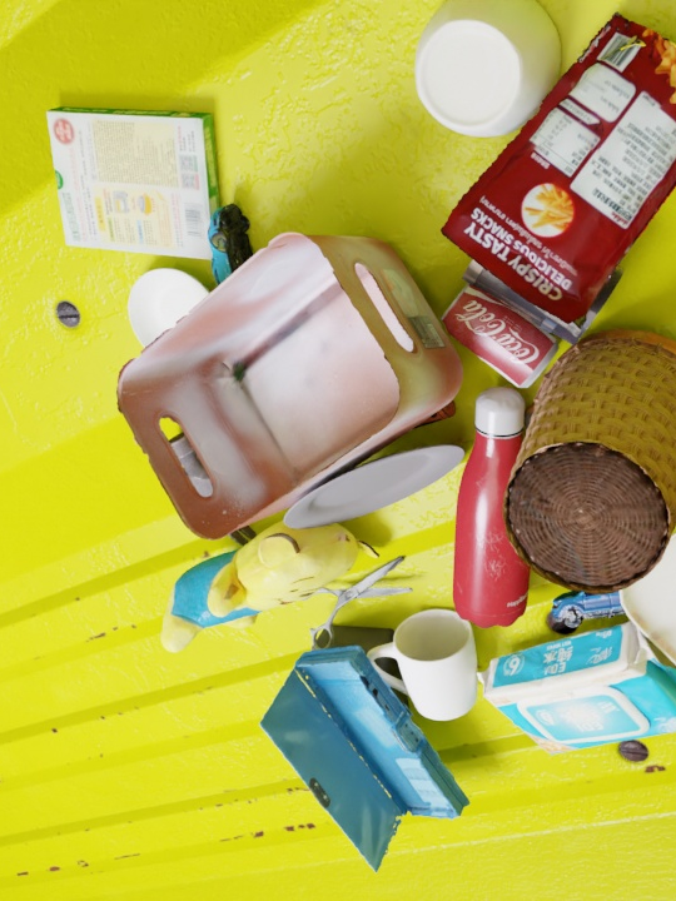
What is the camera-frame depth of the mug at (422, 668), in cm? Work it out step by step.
Opposite edges: (433, 608), (432, 720)
Real size across the line of sight: about 11.6 cm
Apparent size = sqrt((433 - 432)^2 + (720 - 608)^2) = 112 px
Focal length: about 1150 px
Depth = focal length * real size / apparent size = 1150 * 11.6 / 112 = 119.1 cm
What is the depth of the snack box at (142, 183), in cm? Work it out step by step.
Opposite edges: (56, 183), (216, 183)
Real size across the line of sight: about 15.1 cm
Apparent size = 216 - 56 = 160 px
Depth = focal length * real size / apparent size = 1150 * 15.1 / 160 = 108.5 cm
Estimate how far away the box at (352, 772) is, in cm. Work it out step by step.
Opposite edges: (311, 649), (438, 817)
Real size across the line of sight: about 21.8 cm
Apparent size = sqrt((438 - 311)^2 + (817 - 649)^2) = 211 px
Depth = focal length * real size / apparent size = 1150 * 21.8 / 211 = 118.8 cm
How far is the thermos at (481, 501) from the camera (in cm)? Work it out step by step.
Opposite edges: (490, 388), (490, 627)
Real size across the line of sight: about 22.4 cm
Apparent size = 627 - 388 = 239 px
Depth = focal length * real size / apparent size = 1150 * 22.4 / 239 = 107.8 cm
